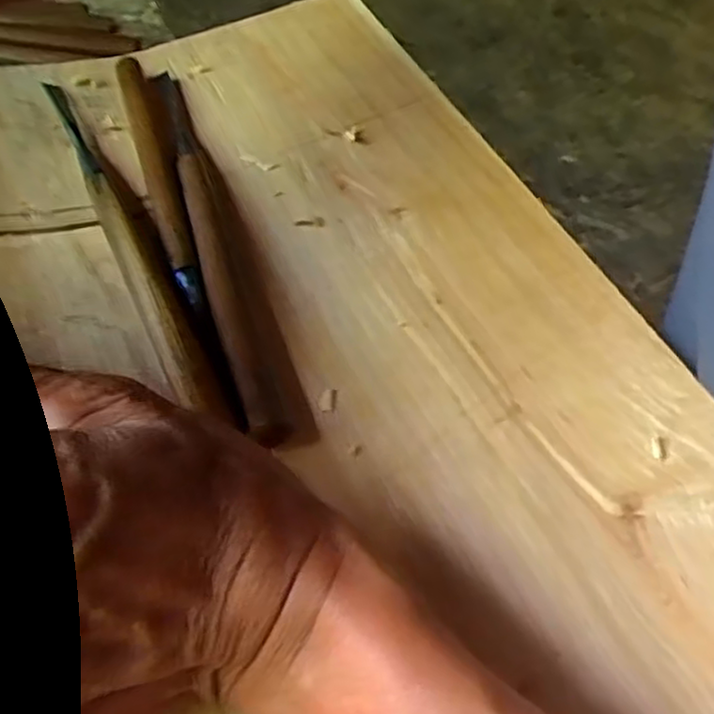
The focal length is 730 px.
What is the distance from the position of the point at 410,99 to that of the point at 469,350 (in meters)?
0.17

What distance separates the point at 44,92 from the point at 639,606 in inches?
14.86

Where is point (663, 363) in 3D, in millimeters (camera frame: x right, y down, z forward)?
(129, 3, 309)

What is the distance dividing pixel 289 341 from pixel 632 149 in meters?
1.36

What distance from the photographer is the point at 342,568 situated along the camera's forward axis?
196mm

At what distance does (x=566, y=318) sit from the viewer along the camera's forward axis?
12.73 inches

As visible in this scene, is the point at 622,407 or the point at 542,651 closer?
the point at 542,651

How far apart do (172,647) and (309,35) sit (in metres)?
0.38

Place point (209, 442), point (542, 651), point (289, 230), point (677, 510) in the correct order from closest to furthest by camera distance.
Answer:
point (209, 442), point (542, 651), point (677, 510), point (289, 230)

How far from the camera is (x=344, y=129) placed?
0.40 m

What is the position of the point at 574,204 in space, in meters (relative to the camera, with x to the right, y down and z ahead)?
(0.386, -0.271, 1.305)

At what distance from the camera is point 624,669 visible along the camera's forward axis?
0.798ft

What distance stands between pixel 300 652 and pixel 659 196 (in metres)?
1.37

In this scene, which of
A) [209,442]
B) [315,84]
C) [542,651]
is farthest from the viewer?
[315,84]

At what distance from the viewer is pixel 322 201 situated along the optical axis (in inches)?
14.47

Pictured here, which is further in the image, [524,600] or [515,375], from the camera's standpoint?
[515,375]

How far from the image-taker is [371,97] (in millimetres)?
413

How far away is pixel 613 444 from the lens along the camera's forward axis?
0.29 m

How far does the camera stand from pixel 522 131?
1.44 m

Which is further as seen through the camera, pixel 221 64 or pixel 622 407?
pixel 221 64

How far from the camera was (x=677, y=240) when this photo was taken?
1.27 meters

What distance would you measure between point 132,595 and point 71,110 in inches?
12.18

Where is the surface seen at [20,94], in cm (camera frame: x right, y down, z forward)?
(-18.1, -14.1, 39.5)
